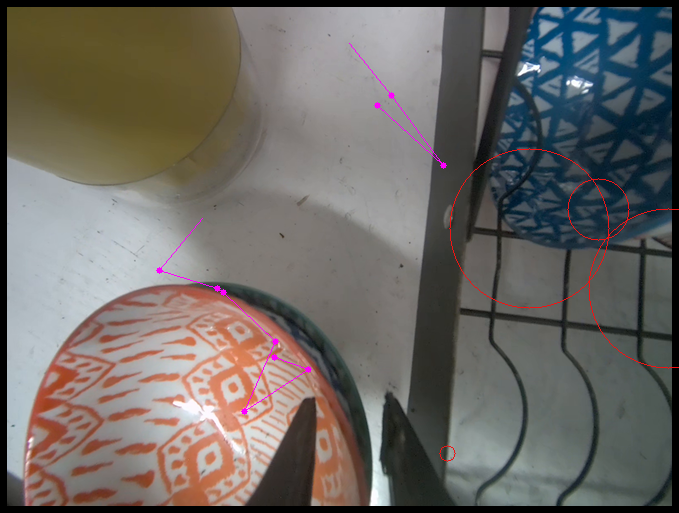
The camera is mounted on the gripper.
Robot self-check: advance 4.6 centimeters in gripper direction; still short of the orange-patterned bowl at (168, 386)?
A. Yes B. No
B. No
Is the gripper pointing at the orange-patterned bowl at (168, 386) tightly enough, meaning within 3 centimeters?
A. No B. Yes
A. No
